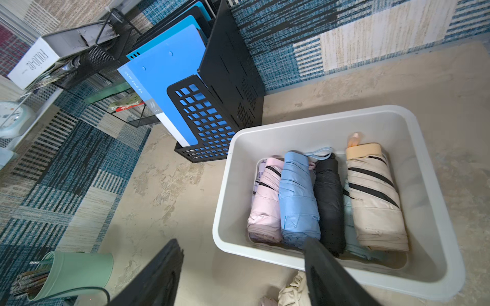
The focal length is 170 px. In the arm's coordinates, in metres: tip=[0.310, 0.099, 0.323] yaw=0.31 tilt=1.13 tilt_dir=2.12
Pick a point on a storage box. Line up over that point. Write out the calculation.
Storage box: pixel (429, 277)
Going straight down, the gripper lands at: (316, 272)
Offset right in the picture ≈ 0.123 m
Offset up in the picture ≈ -0.009 m
Picture right, in the arm's axes = (cos(yaw), sin(yaw)) = (cos(0.31), sin(0.31)) = (0.952, 0.305)
Picture up, in the arm's axes = (-sin(yaw), cos(yaw)) = (-0.305, 0.952)
Move = offset right · picture right + offset up · picture up = 0.123 · (0.952, 0.305) + (-0.009) · (-0.305, 0.952) = (0.120, 0.029) m
New position = tip + move = (0.310, 0.099) + (0.120, 0.029) = (0.430, 0.128) m
Distance to move = √(0.120² + 0.029²) = 0.123 m
Lined up before the move (within 0.02 m)? 0.123 ≥ 0.02, so no
